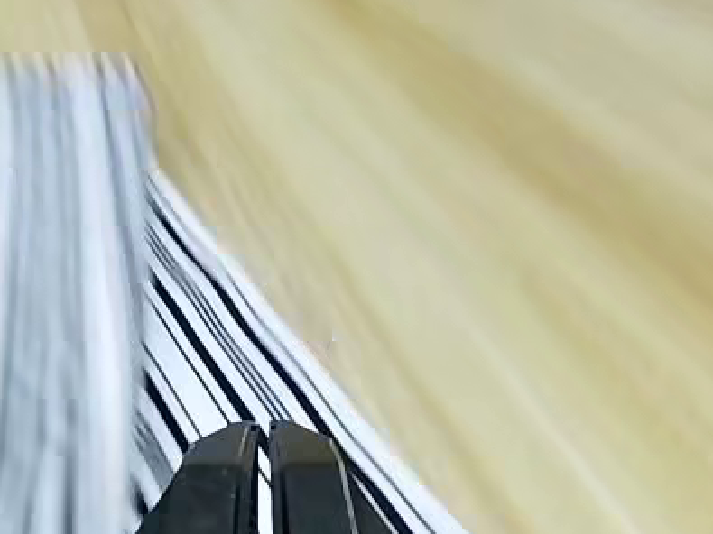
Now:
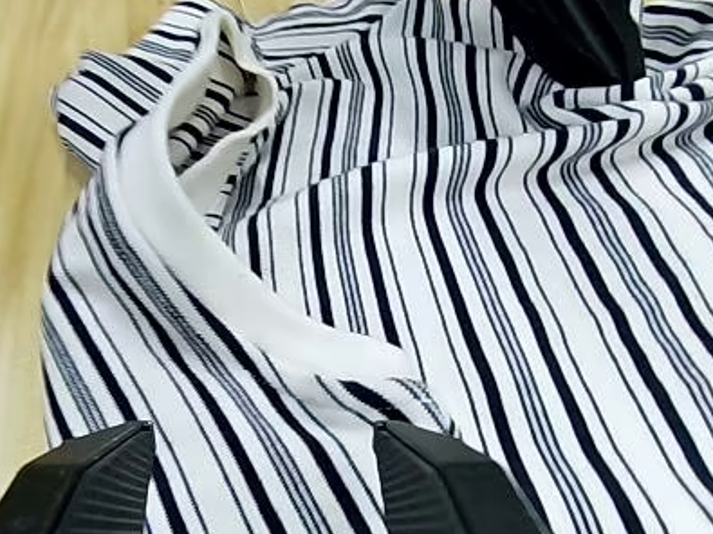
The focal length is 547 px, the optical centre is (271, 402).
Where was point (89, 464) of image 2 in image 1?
on the gripper
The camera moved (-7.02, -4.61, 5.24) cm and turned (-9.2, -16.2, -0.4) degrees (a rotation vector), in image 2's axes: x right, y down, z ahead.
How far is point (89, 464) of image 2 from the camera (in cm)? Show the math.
Match in image 1: it moves with the camera, so can't triangulate
Depth ≈ 7.4 cm
